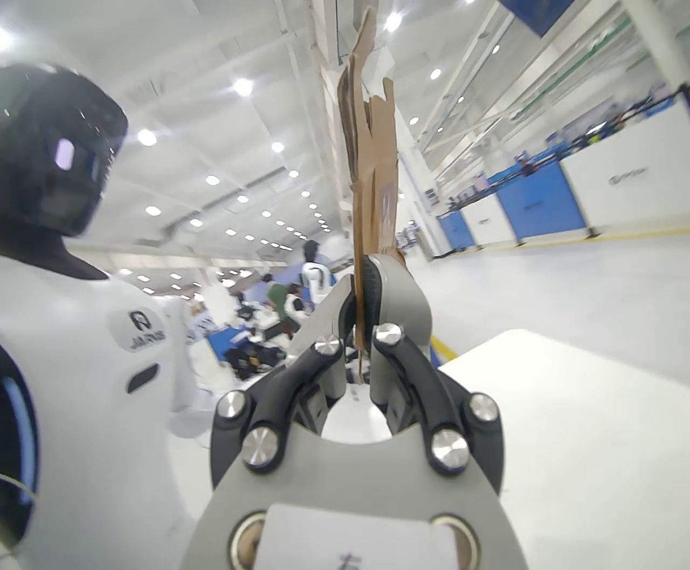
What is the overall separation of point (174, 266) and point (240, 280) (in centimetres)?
161.6

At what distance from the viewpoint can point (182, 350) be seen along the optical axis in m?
0.562

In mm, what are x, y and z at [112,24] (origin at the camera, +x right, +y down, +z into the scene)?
(-2684, -2739, 2444)

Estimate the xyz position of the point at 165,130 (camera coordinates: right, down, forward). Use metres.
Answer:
(-3.009, -2.254, 3.899)

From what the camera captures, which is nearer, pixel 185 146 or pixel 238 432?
pixel 238 432

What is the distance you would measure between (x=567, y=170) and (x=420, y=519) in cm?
433.2

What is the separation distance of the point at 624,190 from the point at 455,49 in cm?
353.5

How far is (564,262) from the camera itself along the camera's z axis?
9.898ft

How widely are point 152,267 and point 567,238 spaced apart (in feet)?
26.097

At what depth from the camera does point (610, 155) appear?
2659 millimetres

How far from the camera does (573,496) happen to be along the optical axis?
36.9 cm

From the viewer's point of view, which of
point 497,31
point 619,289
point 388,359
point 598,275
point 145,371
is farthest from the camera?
point 497,31

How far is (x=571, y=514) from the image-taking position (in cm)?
34.7

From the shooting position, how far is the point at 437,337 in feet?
9.076

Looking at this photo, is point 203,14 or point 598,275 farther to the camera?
point 203,14

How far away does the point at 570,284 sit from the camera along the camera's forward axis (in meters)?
2.470

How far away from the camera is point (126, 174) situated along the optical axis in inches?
163.52

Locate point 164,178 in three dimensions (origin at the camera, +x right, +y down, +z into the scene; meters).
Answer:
(-3.551, -1.762, 4.633)

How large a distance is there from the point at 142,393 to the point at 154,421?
58 millimetres

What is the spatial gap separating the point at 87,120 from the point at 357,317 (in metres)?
0.477

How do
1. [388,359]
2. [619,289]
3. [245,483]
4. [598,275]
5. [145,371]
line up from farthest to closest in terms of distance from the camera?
[598,275]
[619,289]
[145,371]
[388,359]
[245,483]

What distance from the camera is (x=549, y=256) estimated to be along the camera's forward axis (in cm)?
341.1

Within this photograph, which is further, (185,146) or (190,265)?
(190,265)
